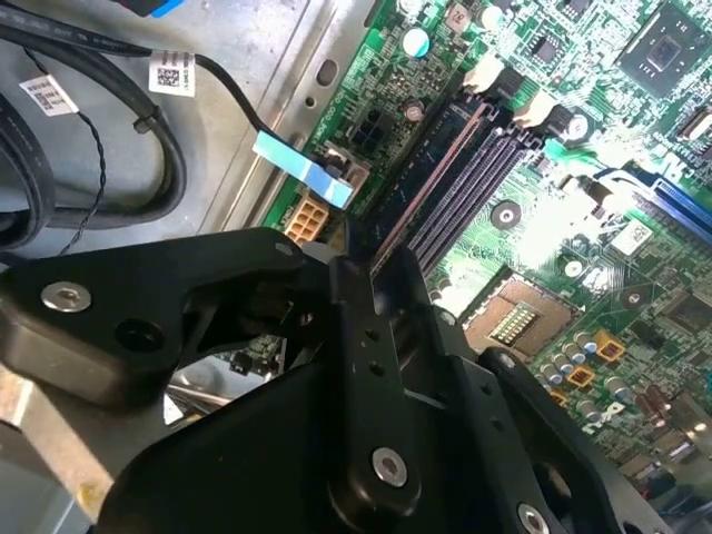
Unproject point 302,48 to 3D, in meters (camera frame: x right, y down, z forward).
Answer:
(-0.019, -0.077, 0.154)

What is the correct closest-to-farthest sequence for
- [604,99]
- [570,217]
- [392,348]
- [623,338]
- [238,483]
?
[238,483] < [392,348] < [604,99] < [570,217] < [623,338]

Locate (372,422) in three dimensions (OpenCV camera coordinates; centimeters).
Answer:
(0.3, 2.5, 6.9)

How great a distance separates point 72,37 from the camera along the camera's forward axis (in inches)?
5.06

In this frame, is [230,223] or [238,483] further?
[230,223]

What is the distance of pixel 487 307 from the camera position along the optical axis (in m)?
0.191

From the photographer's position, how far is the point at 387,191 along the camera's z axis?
0.156 meters

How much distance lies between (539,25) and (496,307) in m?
0.108

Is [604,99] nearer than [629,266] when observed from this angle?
Yes

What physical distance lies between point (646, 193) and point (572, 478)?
0.371 feet

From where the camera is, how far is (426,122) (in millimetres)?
149

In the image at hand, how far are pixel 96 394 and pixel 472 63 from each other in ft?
0.459

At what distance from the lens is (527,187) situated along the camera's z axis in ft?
0.545

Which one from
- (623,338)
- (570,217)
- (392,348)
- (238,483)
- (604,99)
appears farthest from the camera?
(623,338)

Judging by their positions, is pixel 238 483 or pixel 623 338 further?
pixel 623 338

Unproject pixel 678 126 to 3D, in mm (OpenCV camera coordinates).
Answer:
(116, -50, 156)

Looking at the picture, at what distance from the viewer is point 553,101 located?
0.448 feet

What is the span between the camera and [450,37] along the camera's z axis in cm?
14.1

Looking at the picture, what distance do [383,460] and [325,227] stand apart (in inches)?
4.36

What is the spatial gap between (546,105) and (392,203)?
0.184ft

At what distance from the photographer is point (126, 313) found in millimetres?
69

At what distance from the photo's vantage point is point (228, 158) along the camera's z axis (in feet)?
0.564
